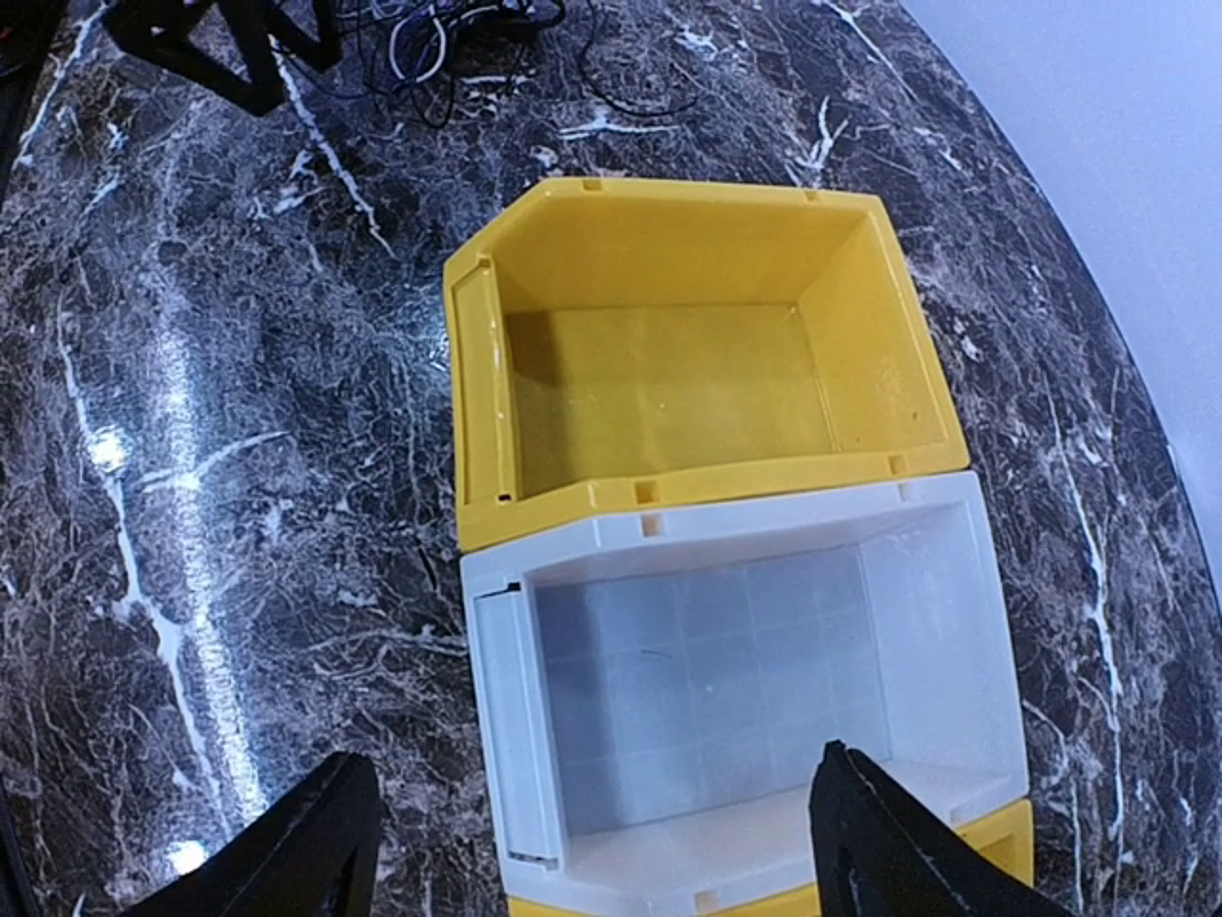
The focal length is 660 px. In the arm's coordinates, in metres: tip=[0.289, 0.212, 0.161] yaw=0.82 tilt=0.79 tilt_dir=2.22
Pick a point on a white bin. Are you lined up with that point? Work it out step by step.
White bin: pixel (736, 669)
Where the gripper would land if lowered straight down: (538, 732)
Offset right in the picture ≈ 0.083 m
Offset up in the picture ≈ 0.020 m
Picture right, in the arm's axes = (cos(yaw), sin(yaw)) = (cos(0.82), sin(0.82)) = (0.682, 0.731)
Picture up, in the arm's axes = (-sin(yaw), cos(yaw)) = (-0.731, 0.682)
Move = offset right * picture right + offset up * picture up = 0.083 * (0.682, 0.731) + 0.020 * (-0.731, 0.682) = (0.042, 0.074) m
Goal = tip + move = (0.289, 0.212) + (0.042, 0.074) = (0.331, 0.286) m
Length of the move = sqrt(0.042^2 + 0.074^2) = 0.085 m
Lined up (within 0.02 m)? 0.085 >= 0.02, so no
